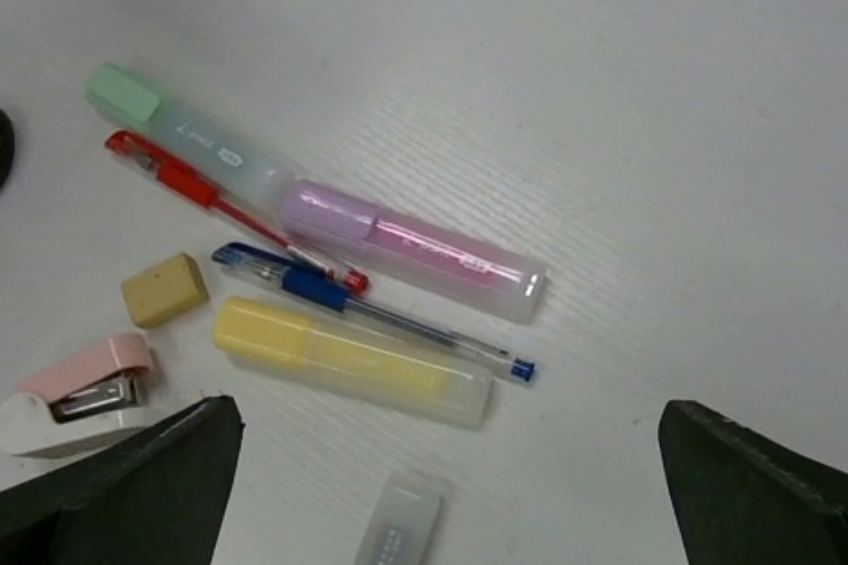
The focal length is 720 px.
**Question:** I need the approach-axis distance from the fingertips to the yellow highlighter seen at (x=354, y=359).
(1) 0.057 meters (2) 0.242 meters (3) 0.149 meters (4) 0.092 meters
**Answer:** 4

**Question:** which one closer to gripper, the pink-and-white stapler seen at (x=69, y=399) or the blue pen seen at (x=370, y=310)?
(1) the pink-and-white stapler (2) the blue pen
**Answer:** 2

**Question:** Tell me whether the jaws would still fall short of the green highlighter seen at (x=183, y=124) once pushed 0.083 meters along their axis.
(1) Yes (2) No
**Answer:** 1

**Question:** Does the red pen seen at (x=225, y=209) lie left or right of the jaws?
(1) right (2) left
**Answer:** 2

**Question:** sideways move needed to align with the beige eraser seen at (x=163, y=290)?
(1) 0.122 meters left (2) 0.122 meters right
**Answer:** 1

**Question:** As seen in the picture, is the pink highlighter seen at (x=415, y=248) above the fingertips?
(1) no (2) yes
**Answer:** 2

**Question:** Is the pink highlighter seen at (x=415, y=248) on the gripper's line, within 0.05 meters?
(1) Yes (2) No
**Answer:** 2

